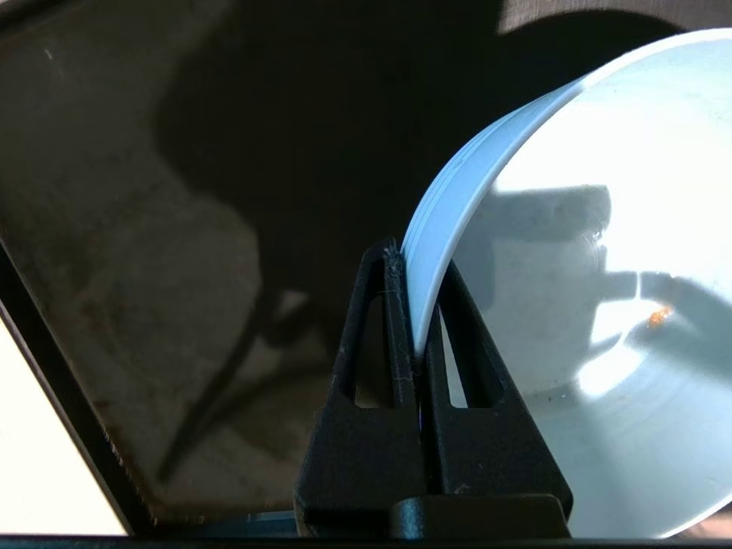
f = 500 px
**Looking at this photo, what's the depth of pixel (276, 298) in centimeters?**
20.2 cm.

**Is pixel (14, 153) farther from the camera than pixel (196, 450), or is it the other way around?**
Pixel (196, 450).

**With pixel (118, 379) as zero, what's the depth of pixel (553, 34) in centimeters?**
-6.7 cm.

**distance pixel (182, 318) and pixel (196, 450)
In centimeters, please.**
7.0 cm.

